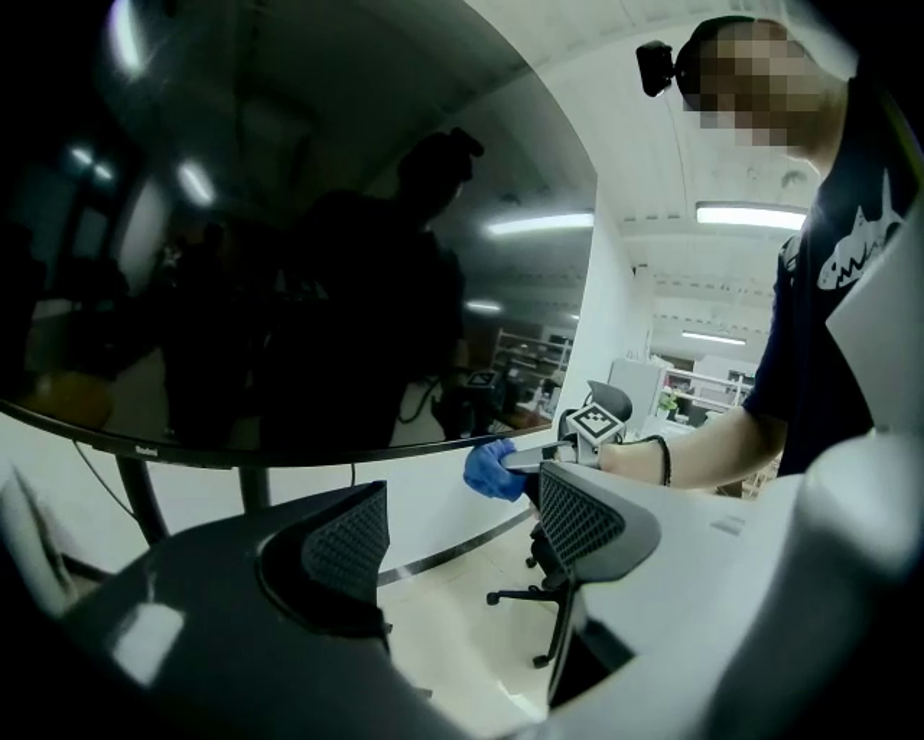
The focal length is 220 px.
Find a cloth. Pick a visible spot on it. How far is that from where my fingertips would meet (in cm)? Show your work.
Where the fingertips would meet: at (480, 464), depth ~ 11.0 cm
Cloth: at (495, 469), depth ~ 27.9 cm
Ahead = object depth - fingertip depth = 27.9 - 11.0 = 16.9 cm
Right of the fingertips ~ 3.3 cm
Down from the fingertips ~ 8.9 cm
Distance = sqrt(ahead**2 + right**2 + down**2) = sqrt(16.9**2 + 3.3**2 + 8.9**2) = 19.4 cm
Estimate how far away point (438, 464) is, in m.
0.820
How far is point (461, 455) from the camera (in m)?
0.895
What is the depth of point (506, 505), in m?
1.224
